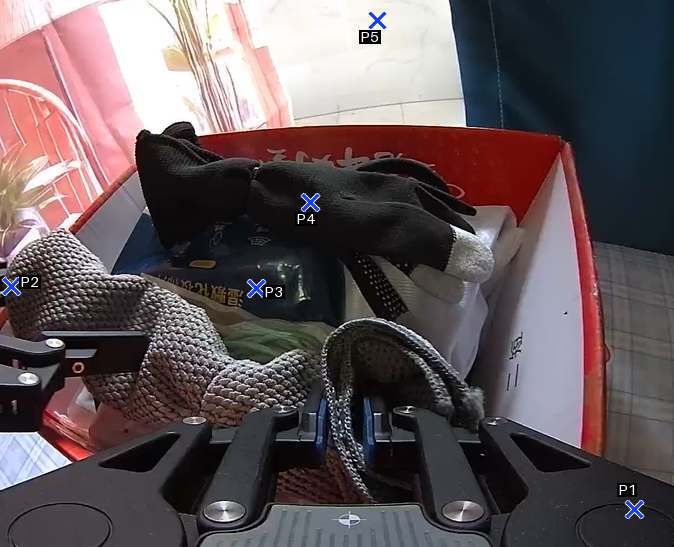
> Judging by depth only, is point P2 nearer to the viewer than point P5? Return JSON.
{"answer": true}
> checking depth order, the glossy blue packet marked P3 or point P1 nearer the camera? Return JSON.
{"answer": "point P1"}
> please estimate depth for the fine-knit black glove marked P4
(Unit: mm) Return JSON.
{"answer_mm": 178}
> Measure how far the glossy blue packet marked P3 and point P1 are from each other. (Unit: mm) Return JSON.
{"answer_mm": 177}
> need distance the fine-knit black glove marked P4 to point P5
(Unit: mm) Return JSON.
{"answer_mm": 1777}
